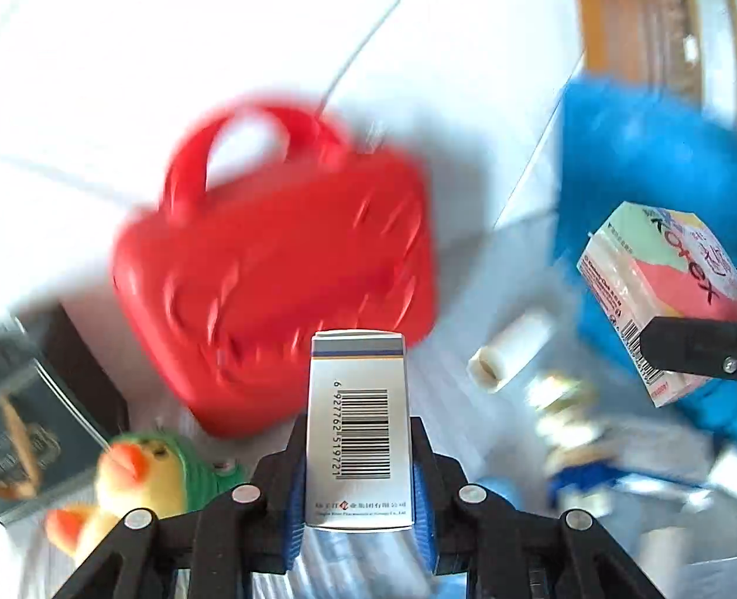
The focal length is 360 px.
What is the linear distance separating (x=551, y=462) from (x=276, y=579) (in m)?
0.256

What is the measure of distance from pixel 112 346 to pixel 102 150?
0.776 ft

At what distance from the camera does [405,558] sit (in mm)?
228

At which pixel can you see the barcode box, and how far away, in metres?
(358,428), 0.102 metres

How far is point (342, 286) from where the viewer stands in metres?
0.296

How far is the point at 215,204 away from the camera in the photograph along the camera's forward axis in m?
0.236

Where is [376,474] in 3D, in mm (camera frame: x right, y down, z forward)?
(3, 49, 93)

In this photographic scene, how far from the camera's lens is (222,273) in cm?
23.5

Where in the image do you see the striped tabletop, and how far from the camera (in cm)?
(345, 589), 21.0 cm

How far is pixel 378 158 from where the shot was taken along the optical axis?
287 millimetres

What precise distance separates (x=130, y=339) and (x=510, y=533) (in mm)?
452

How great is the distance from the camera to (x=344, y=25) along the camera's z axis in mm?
348

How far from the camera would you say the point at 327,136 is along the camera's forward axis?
0.271 meters

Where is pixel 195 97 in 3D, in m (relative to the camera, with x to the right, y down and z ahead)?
(-0.178, -0.220, 0.306)

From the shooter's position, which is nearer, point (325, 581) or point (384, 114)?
point (325, 581)

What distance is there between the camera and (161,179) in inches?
12.80

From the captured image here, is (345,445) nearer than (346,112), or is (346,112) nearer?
(345,445)

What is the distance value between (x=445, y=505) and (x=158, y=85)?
413mm
